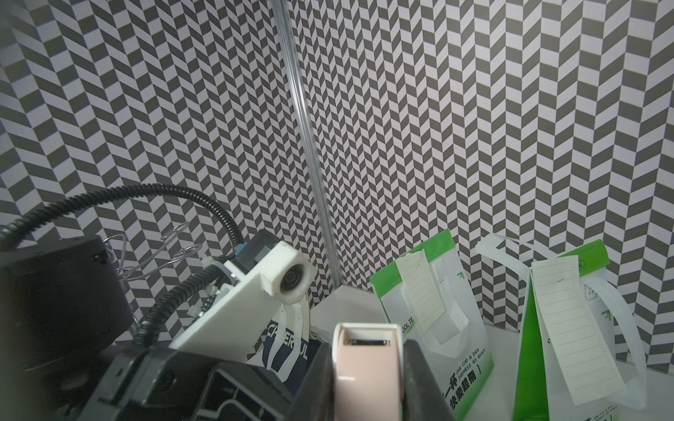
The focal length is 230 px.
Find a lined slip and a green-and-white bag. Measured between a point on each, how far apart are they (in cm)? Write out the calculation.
Lined slip: at (419, 292), depth ≈ 37.1 cm
Green-and-white bag: at (455, 364), depth ≈ 39.6 cm
Offset across the image ≈ 13.8 cm
Depth offset = 39.6 - 37.1 = 2.5 cm
Straight-line distance = √(offset across the image² + depth offset²) = √(13.8² + 2.5²) = 14.0 cm
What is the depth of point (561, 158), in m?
0.40
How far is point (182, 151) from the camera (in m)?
0.52
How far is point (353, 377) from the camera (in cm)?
7.1
